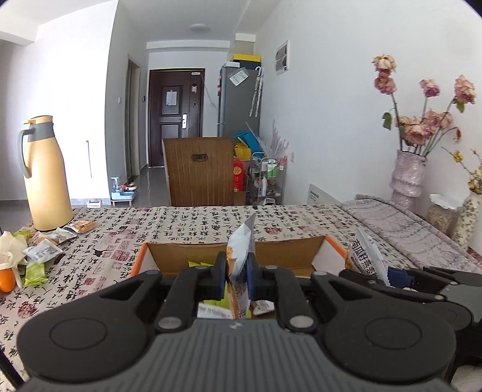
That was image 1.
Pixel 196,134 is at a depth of four hundred fifty-six centimetres.
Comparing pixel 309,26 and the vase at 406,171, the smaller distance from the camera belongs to the vase at 406,171.
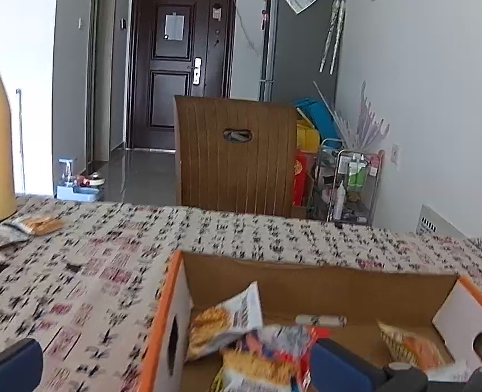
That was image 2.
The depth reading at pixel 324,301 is forty-three centimetres.
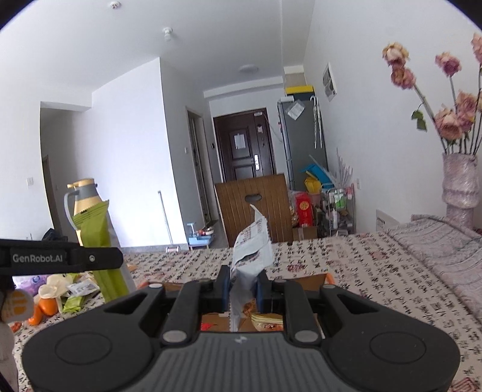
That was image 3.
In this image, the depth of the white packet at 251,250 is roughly twelve centimetres.
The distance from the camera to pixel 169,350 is five centimetres.
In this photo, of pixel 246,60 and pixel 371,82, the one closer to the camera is pixel 371,82.
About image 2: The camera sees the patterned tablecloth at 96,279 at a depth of forty-six centimetres.
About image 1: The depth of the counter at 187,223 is fifty-eight centimetres.
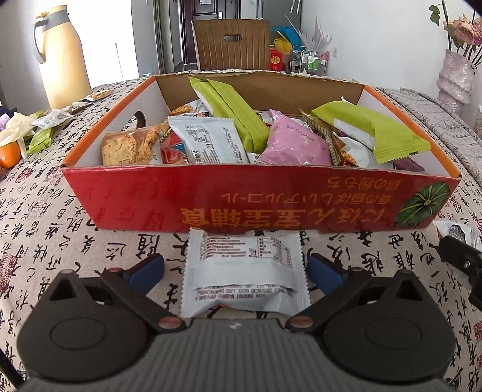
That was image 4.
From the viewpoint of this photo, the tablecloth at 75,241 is sixteen centimetres away.
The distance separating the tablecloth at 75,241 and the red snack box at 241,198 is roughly fifteen centimetres.
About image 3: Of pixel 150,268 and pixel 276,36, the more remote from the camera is pixel 276,36.
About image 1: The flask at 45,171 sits forty-three centimetres from the camera.
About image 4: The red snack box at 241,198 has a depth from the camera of fourteen centimetres.
